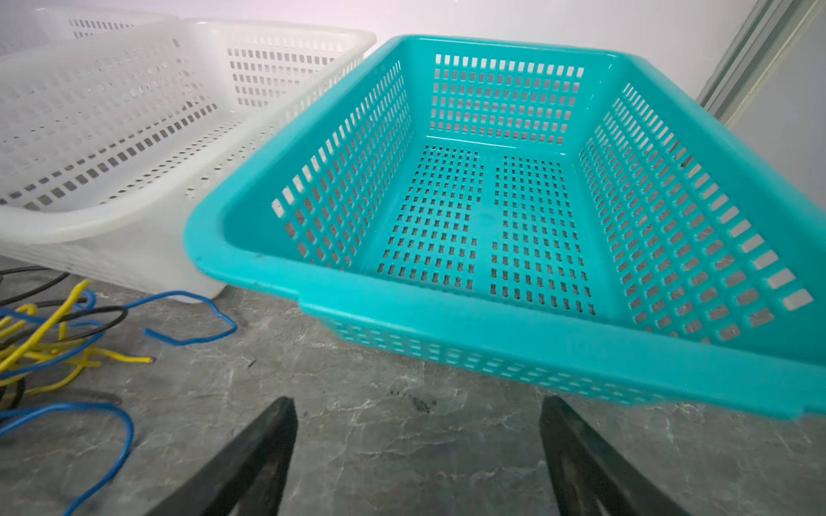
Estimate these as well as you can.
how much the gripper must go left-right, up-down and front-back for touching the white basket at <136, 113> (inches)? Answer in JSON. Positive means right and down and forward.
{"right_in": -12.0, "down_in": -2.7, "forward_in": 11.3}
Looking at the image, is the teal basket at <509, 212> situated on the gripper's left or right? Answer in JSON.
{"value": "right"}
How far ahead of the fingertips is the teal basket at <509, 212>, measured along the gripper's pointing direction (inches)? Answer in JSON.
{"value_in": 8.1}
